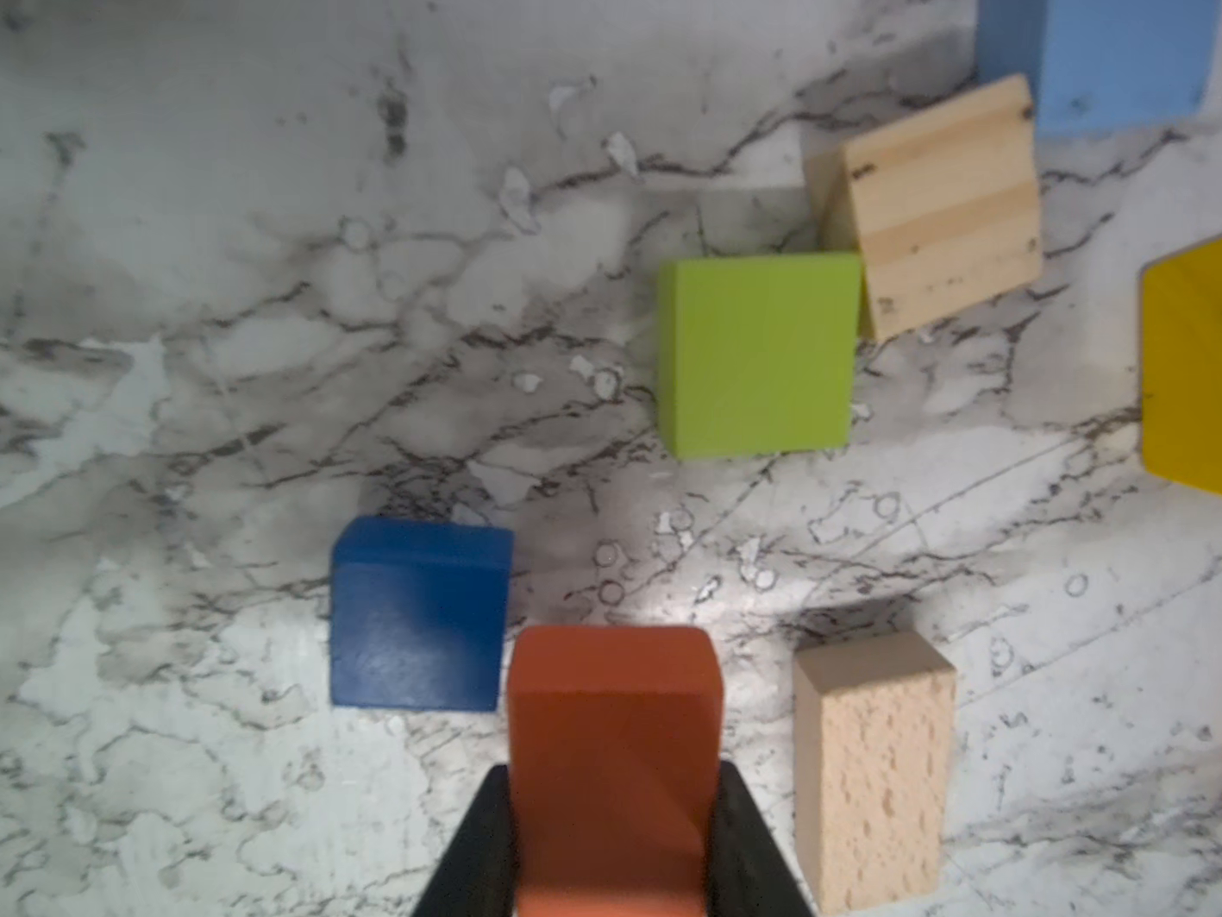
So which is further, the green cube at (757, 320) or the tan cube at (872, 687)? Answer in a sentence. Between the green cube at (757, 320) and the tan cube at (872, 687), the more distant from the lens is the tan cube.
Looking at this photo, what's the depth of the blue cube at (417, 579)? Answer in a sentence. The camera is separated from the blue cube at (417, 579) by 9.8 centimeters.
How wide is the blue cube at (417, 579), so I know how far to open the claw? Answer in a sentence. The breadth of the blue cube at (417, 579) is about 2.9 centimeters.
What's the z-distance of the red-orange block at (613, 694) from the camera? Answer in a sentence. The distance between the lens and the red-orange block at (613, 694) is 7.8 centimeters.
